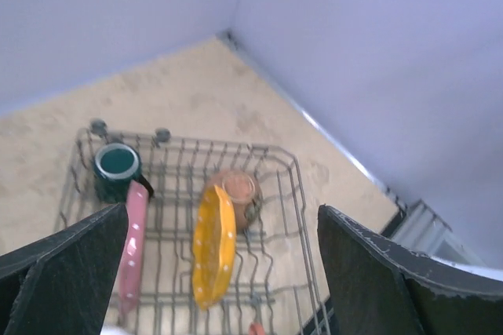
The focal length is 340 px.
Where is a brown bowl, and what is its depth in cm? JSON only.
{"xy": [235, 180], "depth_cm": 66.3}
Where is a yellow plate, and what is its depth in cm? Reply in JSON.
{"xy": [218, 256], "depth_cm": 46.8}
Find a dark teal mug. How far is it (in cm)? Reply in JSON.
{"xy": [117, 161], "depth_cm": 59.8}
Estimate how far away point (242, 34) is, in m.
1.05
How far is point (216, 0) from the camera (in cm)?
92.4
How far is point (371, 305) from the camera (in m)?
0.09
